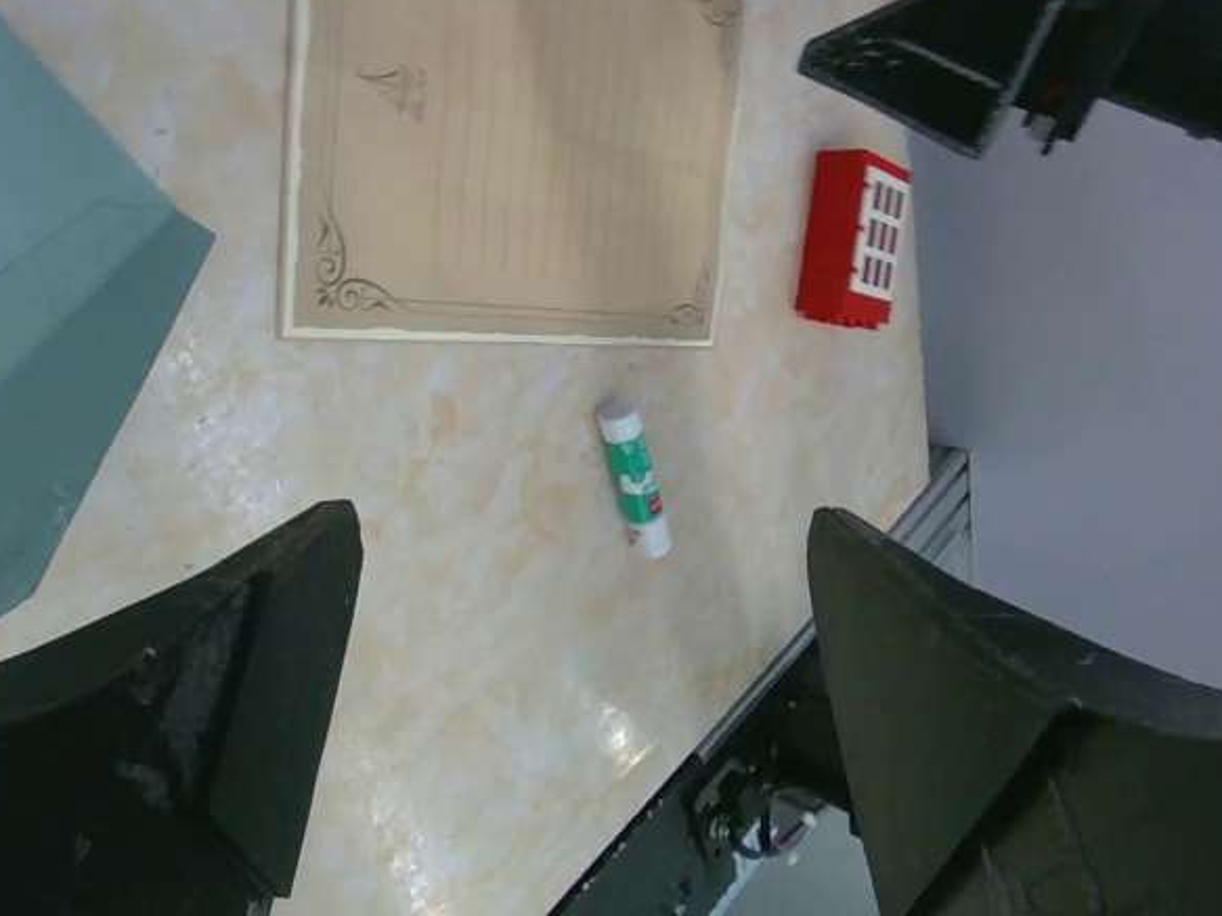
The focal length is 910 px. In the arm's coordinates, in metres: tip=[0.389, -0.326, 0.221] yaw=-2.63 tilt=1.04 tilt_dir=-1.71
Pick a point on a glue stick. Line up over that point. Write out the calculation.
Glue stick: at (619, 424)
Where the gripper would land: (135, 427)
Offset right in the image ≈ 0.212 m
Offset up in the image ≈ -0.016 m
Image right, in the arm's axes = (cos(yaw), sin(yaw)) = (cos(-2.63), sin(-2.63)) = (-0.872, -0.490)
Image up, in the arm's axes = (-sin(yaw), cos(yaw)) = (0.490, -0.872)
Move = offset right × image right + offset up × image up = 0.212 × (-0.872, -0.490) + (-0.016) × (0.490, -0.872) = (-0.193, -0.090) m
Target = tip + move = (0.389, -0.326) + (-0.193, -0.090) = (0.196, -0.416) m
Distance to move = √((-0.193)² + (-0.090)²) = 0.213 m
Lined up already (within 0.02 m)? 0.213 ≥ 0.02, so no
